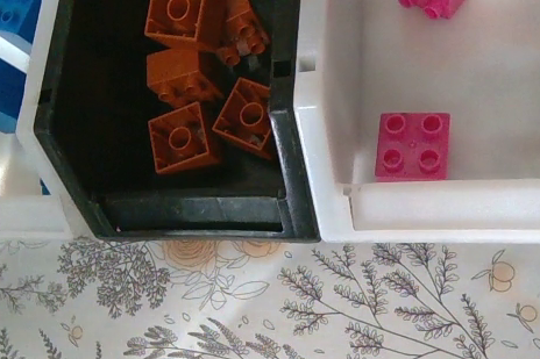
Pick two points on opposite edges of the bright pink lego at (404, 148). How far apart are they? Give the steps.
Actual size ≈ 3.1 cm
Edges: (377, 148), (448, 148)
Size in pixels = 448 - 377 = 71 px
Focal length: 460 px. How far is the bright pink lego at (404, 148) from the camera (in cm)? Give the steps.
Distance from the camera = focal length × actual size / size in pixels = 460 × 3.1 / 71 = 20.1 cm
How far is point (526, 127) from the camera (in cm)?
21.3
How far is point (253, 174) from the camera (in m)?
0.246
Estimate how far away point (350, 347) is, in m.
0.217
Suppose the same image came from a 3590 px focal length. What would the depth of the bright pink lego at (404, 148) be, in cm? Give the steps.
Distance from the camera = focal length × actual size / size in pixels = 3590 × 3.1 / 71 = 156.7 cm
